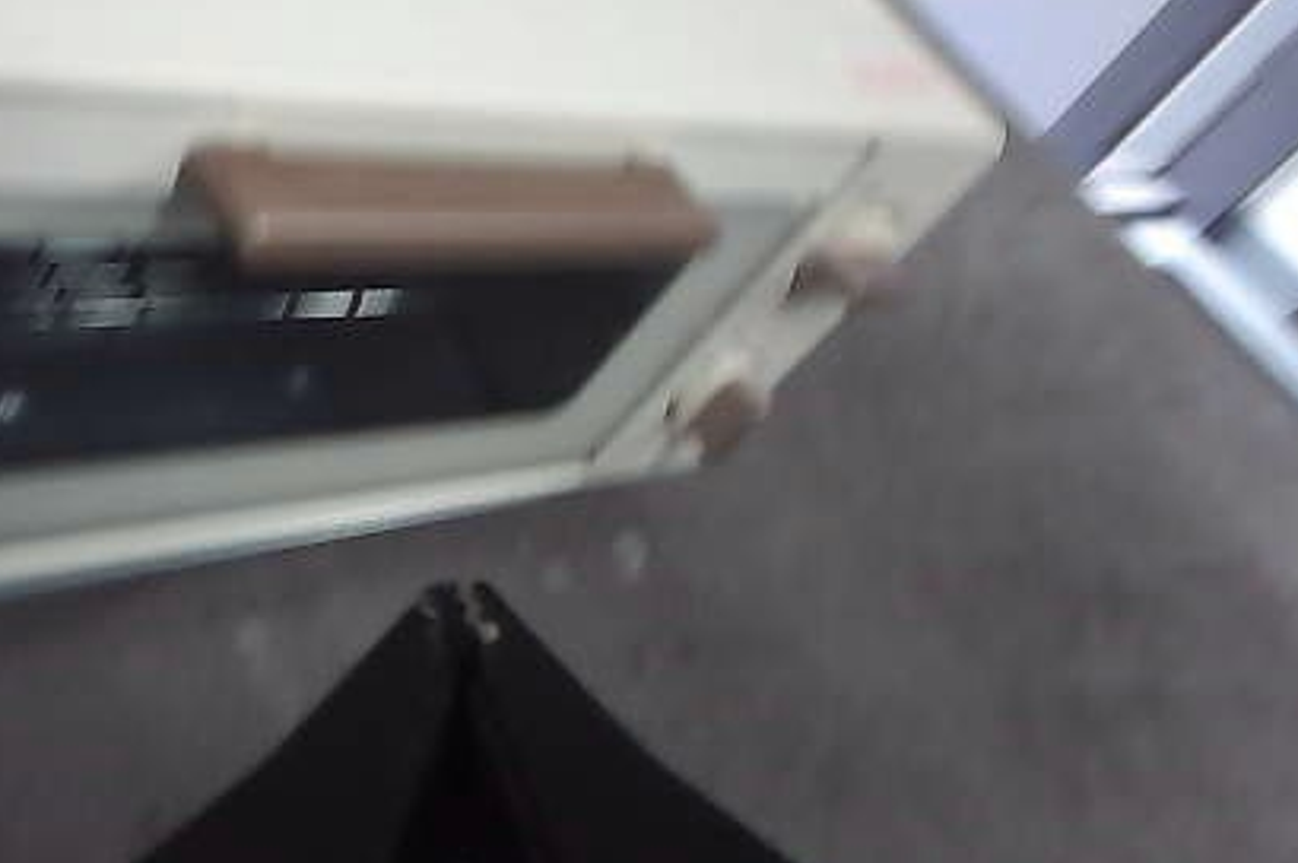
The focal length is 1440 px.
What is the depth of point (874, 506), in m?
0.65
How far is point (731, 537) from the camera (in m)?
0.59
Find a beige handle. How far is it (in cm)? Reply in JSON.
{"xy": [290, 210], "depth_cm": 28.2}
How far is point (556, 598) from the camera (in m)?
0.52
